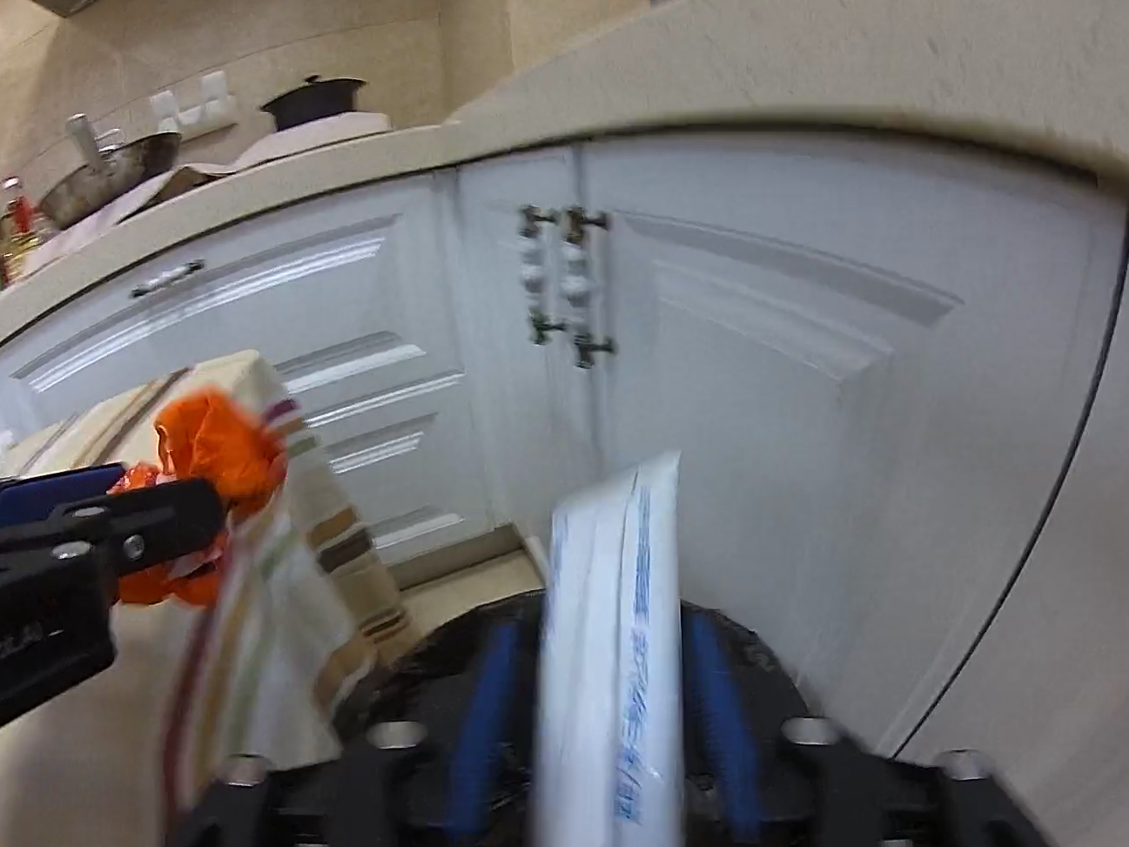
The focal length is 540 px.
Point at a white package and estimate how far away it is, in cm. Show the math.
Location: (611, 682)
Edge pixels: (539, 678), (682, 678)
Size in pixels = 682 - 539 = 143 px
Real size ≈ 2.9 cm
Depth = focal length × real size / size in pixels = 540 × 2.9 / 143 = 11.0 cm
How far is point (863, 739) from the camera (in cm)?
24.6
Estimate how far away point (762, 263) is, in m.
0.22
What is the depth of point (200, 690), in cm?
17.6
